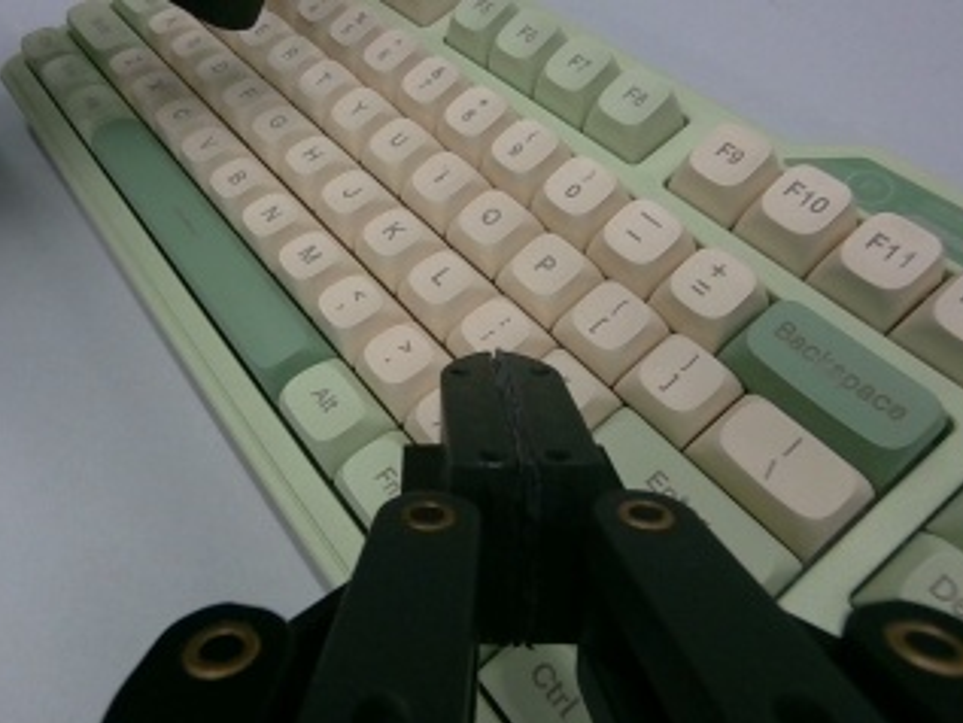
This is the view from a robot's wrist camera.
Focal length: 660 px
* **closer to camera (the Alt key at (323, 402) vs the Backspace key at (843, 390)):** The Backspace key
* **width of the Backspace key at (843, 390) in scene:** 1.8 centimetres
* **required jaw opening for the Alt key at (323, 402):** 1.6 centimetres
